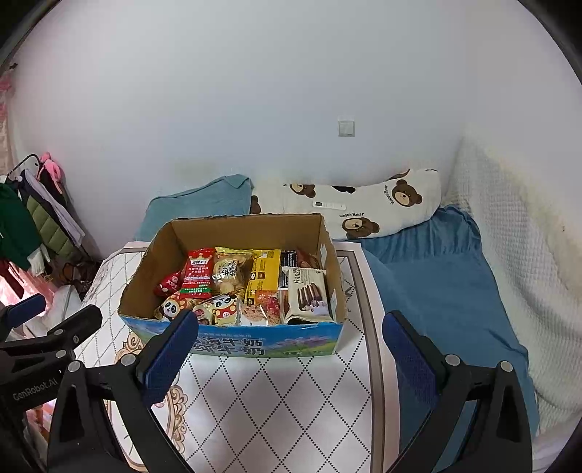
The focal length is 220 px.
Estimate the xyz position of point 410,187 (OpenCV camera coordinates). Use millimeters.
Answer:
(562, -273, 946)

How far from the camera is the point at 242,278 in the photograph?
344 millimetres

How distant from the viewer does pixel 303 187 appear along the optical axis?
43.53 inches

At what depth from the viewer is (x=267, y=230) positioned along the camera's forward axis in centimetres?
39.5

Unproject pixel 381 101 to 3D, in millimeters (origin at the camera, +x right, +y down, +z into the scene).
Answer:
(385, -623, 779)

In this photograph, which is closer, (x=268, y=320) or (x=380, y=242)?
(x=268, y=320)

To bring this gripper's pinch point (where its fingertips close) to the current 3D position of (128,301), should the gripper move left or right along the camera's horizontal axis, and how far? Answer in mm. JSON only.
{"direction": "left", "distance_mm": 238}

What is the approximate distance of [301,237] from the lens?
0.397m

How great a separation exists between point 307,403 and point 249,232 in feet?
1.007

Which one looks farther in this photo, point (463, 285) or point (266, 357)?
point (463, 285)

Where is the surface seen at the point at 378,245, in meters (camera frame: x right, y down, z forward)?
(0.372, 0.004, 0.931)

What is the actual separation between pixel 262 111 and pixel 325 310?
884mm

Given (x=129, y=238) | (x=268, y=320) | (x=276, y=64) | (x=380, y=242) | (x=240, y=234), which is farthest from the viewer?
(x=129, y=238)

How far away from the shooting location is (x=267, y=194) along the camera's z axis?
1124 millimetres

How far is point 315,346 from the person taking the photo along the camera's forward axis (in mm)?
296

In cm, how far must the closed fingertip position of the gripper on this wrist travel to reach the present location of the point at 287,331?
14.2

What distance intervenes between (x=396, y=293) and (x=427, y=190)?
779mm

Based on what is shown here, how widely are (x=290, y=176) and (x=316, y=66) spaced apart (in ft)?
1.844

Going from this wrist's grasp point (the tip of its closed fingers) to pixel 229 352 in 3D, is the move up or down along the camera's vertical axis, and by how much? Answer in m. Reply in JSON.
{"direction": "down", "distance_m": 0.132}

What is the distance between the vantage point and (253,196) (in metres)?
1.140

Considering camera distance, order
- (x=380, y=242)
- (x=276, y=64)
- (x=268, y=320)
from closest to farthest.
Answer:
1. (x=268, y=320)
2. (x=276, y=64)
3. (x=380, y=242)

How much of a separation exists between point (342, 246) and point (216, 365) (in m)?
0.393

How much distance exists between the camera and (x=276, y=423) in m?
0.253

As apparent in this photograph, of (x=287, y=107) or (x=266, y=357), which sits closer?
(x=266, y=357)

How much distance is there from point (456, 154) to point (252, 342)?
1.333 meters

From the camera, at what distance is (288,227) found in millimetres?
386

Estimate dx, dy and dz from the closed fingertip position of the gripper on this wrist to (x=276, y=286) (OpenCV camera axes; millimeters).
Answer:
(-24, 21, 175)
